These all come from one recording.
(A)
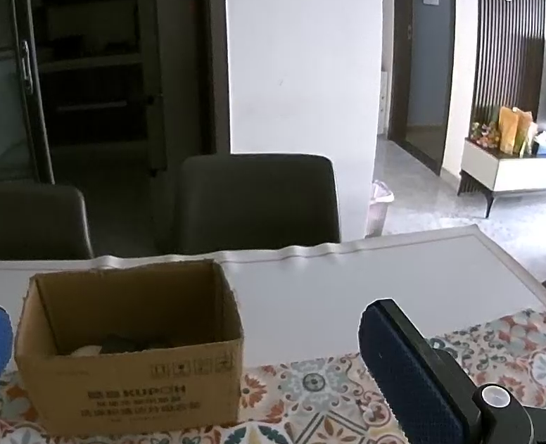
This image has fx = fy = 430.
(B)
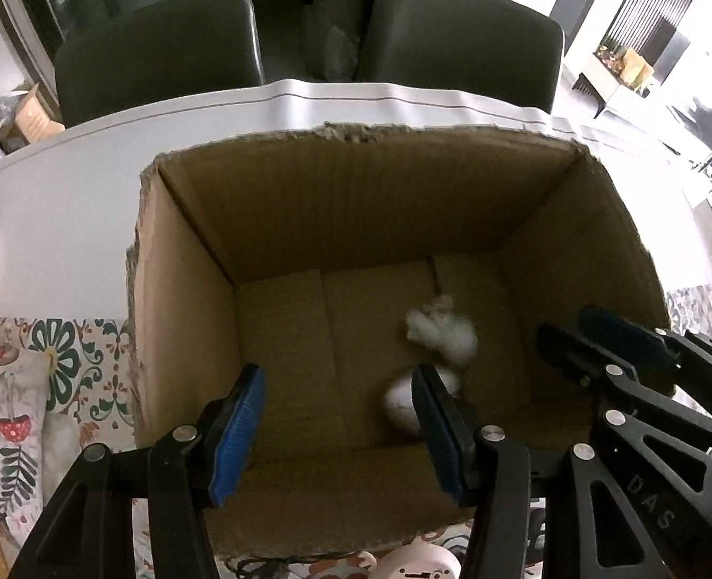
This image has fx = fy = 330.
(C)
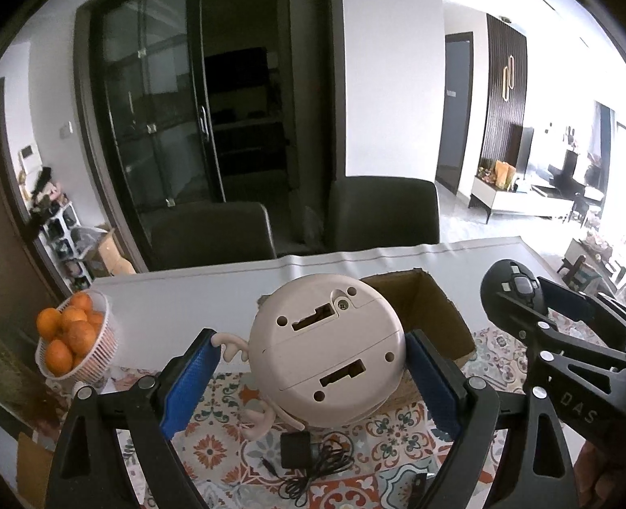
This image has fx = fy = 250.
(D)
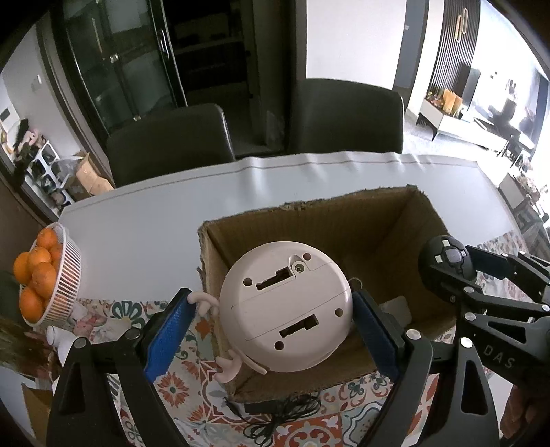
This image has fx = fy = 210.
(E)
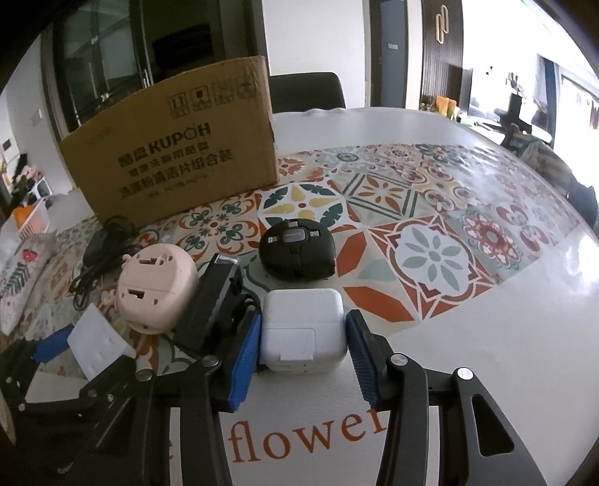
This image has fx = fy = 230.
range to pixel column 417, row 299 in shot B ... 0.8 ft
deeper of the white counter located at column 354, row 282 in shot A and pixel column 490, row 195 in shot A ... pixel column 490, row 195 in shot A
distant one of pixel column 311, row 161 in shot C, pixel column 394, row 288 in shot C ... pixel column 311, row 161 in shot C
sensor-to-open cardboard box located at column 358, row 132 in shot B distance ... 0.4 ft
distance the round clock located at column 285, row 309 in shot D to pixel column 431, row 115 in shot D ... 8.9 ft
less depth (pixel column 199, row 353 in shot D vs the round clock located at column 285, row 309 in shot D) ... the round clock located at column 285, row 309 in shot D
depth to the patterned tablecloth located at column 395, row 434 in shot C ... 0.9 ft
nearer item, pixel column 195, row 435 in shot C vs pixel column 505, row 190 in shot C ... pixel column 195, row 435 in shot C
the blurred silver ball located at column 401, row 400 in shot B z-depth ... 0.7 ft
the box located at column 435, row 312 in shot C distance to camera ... 1.0 ft
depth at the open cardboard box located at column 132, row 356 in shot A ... 1.3 ft
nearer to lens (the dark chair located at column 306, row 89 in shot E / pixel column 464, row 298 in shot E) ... pixel column 464, row 298 in shot E
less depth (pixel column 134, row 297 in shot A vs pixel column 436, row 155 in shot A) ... pixel column 134, row 297 in shot A
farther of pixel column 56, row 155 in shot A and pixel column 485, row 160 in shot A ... pixel column 56, row 155 in shot A
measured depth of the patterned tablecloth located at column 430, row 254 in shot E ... 0.6 ft
